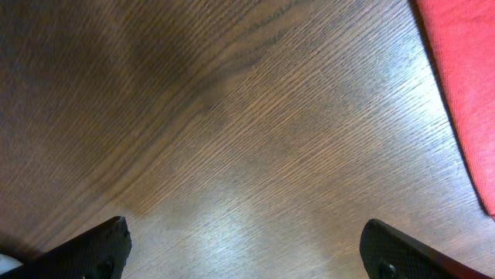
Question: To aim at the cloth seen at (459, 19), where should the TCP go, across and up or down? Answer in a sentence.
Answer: In its own frame, the gripper should go toward the cloth seen at (459, 19) by 0.107 m right and 0.073 m up.

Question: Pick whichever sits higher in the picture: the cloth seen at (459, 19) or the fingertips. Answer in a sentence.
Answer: In the picture, the cloth seen at (459, 19) appears higher than the fingertips.

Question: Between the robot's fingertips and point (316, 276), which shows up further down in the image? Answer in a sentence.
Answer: In the image, point (316, 276) appears further down.

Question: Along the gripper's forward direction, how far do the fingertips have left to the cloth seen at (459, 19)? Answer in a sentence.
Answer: Ignoring sideways offset, the cloth seen at (459, 19) is ahead of the fingertips along the gripper's pointing direction by 0.066 m.

